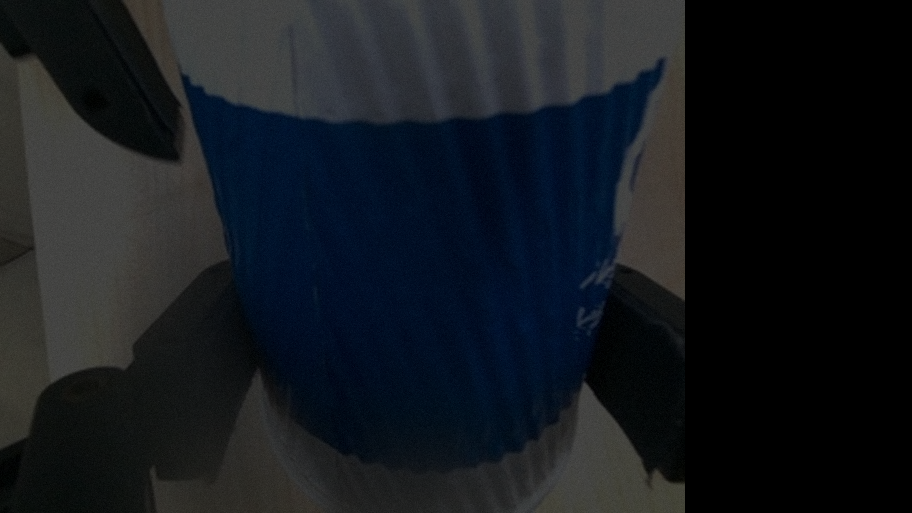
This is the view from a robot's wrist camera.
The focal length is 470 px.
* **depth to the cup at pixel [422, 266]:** 53 millimeters
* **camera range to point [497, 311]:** 57 millimeters
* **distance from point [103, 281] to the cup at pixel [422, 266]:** 171 millimeters
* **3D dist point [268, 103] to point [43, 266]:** 182 millimeters
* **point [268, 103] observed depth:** 49 millimeters
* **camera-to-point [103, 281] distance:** 190 millimeters
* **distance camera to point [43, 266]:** 192 millimeters
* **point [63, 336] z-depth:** 189 millimeters
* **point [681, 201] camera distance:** 175 millimeters
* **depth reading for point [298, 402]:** 73 millimeters
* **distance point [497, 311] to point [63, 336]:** 186 millimeters
